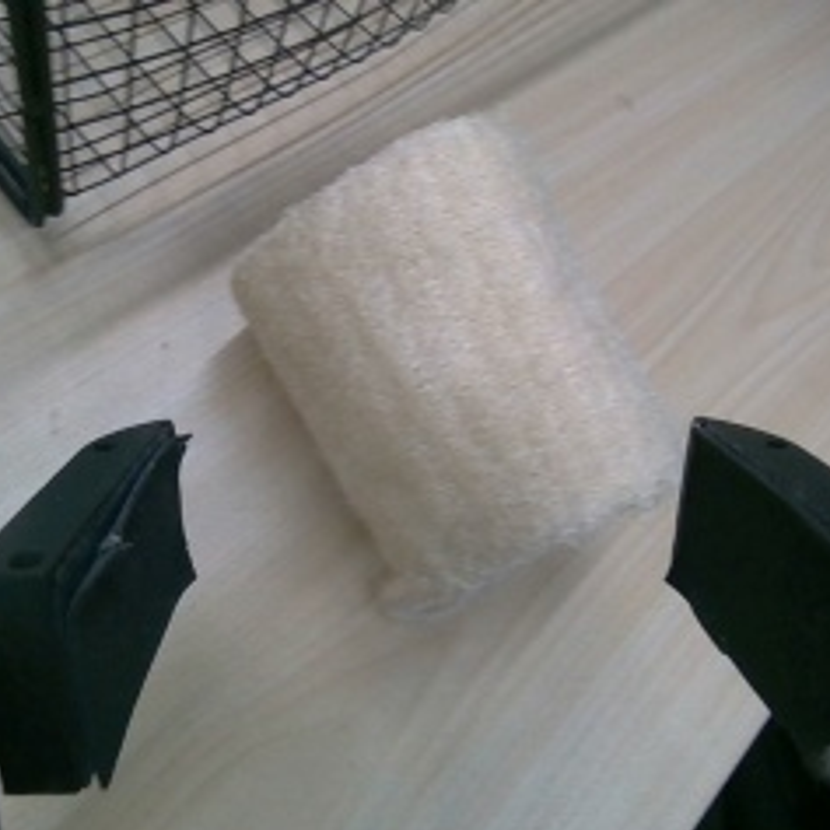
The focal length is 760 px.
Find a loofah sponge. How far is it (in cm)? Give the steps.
Pixel: (457, 369)
Opposite edges: (339, 181), (548, 550)
Apparent span = √((548 − 339)² + (550 − 181)²) = 424 px
Real span ≈ 7.2 cm
Depth = focal length × real span ÷ apparent span = 760 × 7.2 ÷ 424 = 12.9 cm
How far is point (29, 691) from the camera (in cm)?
6.8
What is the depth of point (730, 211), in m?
0.247
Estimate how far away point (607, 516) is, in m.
0.126
